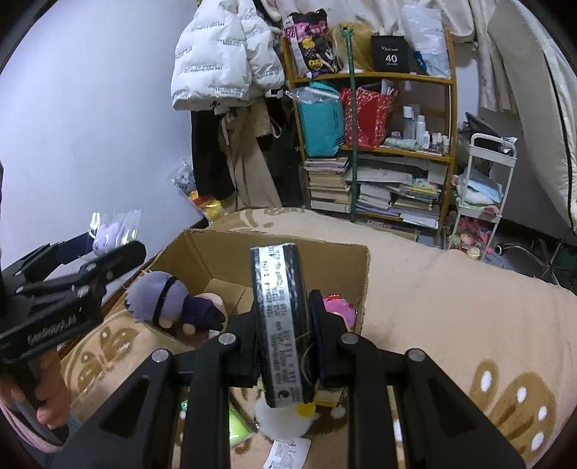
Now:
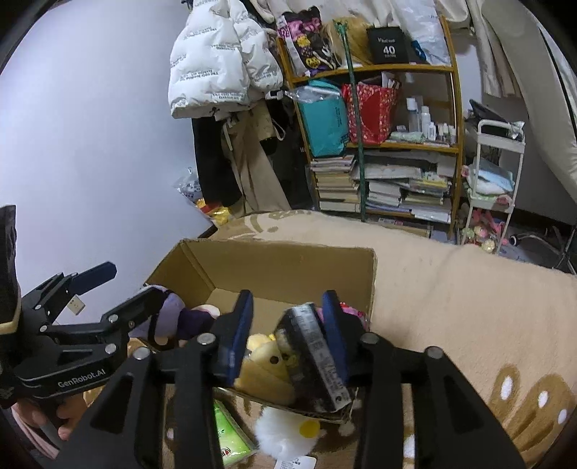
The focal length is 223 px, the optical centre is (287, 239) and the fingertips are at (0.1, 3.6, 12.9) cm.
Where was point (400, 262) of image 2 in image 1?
[389, 262]
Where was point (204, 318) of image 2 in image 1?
[207, 305]
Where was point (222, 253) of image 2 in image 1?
[225, 244]
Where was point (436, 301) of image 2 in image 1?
[421, 299]
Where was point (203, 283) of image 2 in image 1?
[202, 272]
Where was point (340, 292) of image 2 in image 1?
[331, 286]
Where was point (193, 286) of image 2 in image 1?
[194, 274]
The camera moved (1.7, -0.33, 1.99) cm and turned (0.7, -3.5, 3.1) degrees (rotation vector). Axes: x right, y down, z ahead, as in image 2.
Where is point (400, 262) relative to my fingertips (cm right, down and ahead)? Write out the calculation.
Same point in image 1: (389, 262)
Lens distortion: small
With the camera's turn undone = (389, 262) rotated by (-0.7, 3.5, -3.1) degrees = (407, 259)
Disparity in x = 407 - 400 = 7 px, too small to triangulate
Estimated depth ~ 31.3 cm
Right of the camera ~ 17.5 cm
Down from the camera ~ 3.6 cm
Offset = (right, down, depth) - fingertips = (17.5, 3.6, 31.3) - (0.1, 3.6, 12.9) = (17.4, 0.0, 18.4) cm
Between the fingers? no
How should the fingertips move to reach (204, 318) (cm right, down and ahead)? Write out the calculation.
Same point in image 1: (207, 305)
Lens distortion: too large to triangulate
Estimated depth ~ 20.3 cm
Right of the camera ~ -8.4 cm
Down from the camera ~ 7.9 cm
Offset = (right, down, depth) - fingertips = (-8.4, 7.9, 20.3) - (0.1, 3.6, 12.9) = (-8.5, 4.3, 7.4) cm
Between the fingers? no
